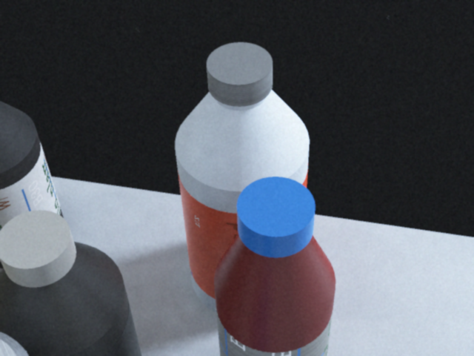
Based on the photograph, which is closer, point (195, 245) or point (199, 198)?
point (199, 198)

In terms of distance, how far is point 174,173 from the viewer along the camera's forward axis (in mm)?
1045

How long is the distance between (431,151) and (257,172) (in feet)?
1.97

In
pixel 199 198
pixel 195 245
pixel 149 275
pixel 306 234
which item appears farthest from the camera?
pixel 149 275

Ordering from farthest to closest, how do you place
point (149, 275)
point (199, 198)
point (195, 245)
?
point (149, 275) > point (195, 245) > point (199, 198)

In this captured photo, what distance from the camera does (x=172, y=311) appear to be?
1.476 ft

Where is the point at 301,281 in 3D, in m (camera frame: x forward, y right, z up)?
(0.303, 0.025, -0.041)

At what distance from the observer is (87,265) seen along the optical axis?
12.90 inches

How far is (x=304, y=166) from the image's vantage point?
376 mm

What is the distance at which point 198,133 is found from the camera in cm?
36.3

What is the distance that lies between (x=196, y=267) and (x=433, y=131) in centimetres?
53.6

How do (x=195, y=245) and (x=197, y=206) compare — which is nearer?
(x=197, y=206)

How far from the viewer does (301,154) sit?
0.37 meters

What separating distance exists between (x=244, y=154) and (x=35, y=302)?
114 millimetres

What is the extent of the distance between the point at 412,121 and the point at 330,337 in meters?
0.50

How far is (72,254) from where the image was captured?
1.028ft

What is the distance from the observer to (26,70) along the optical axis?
3.142 ft

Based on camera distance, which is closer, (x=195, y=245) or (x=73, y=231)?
(x=195, y=245)

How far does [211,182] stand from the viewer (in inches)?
14.25

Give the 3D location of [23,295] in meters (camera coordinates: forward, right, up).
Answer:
(0.314, -0.088, -0.048)

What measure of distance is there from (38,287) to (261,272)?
0.09 metres

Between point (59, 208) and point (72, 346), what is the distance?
0.17 meters

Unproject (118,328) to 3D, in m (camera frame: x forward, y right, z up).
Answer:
(0.338, -0.053, -0.067)
